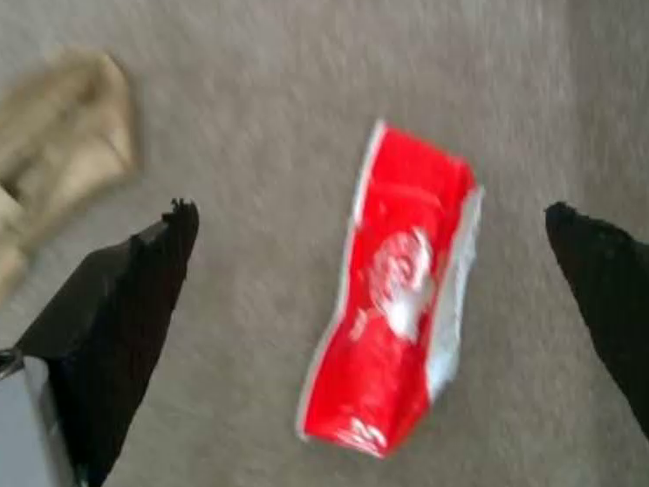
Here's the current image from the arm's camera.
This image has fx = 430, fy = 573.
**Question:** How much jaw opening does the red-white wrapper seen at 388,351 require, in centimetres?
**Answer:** Approx. 7.2 centimetres.

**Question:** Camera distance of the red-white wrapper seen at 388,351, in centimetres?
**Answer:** Approx. 23.9 centimetres.

